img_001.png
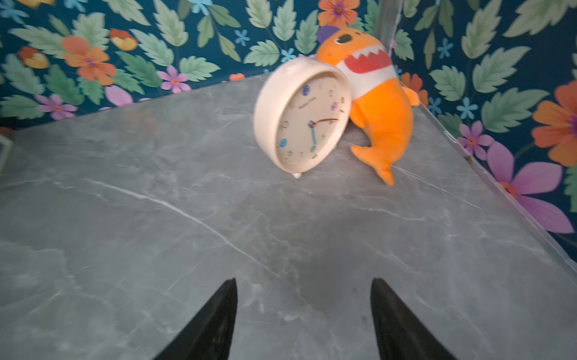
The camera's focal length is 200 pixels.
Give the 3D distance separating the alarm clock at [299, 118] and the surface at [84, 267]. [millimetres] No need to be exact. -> 299 millimetres
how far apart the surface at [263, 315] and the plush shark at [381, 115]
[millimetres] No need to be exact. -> 248 millimetres
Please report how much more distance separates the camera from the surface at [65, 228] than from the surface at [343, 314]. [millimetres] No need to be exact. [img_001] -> 78 millimetres
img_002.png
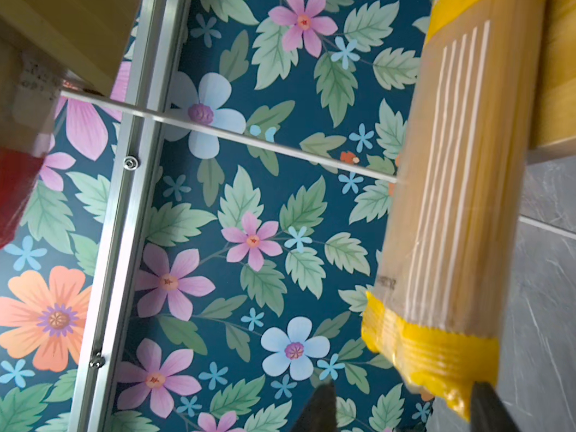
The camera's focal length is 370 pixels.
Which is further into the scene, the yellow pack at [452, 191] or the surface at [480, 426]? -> The yellow pack at [452, 191]
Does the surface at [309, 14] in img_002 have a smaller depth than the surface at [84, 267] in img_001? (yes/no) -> No
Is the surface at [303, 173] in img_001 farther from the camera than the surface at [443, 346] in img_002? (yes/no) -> Yes
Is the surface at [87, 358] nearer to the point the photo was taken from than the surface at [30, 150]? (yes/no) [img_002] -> No
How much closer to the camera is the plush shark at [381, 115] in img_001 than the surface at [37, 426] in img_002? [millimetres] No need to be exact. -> 297 millimetres
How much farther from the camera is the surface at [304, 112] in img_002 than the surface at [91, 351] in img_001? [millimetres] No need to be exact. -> 246 millimetres
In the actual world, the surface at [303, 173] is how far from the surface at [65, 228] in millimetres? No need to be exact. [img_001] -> 323 millimetres
